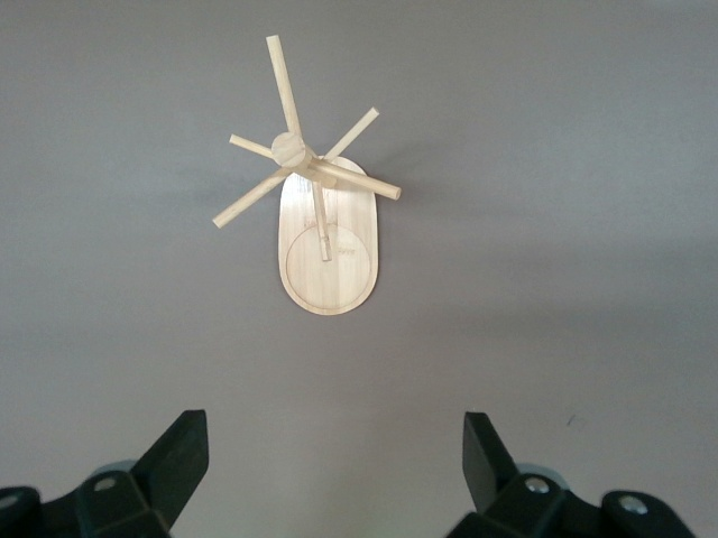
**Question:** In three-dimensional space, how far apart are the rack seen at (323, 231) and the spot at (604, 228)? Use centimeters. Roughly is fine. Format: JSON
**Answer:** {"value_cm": 41}

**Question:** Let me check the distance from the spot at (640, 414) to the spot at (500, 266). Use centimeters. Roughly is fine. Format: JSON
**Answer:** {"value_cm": 31}

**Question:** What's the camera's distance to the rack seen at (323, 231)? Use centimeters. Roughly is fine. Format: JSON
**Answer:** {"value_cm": 43}

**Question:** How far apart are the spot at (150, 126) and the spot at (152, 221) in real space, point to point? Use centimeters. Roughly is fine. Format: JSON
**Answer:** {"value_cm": 13}

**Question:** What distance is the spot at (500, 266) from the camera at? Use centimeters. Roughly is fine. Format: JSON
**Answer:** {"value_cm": 61}

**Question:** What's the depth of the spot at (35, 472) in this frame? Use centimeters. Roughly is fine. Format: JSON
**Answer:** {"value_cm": 67}

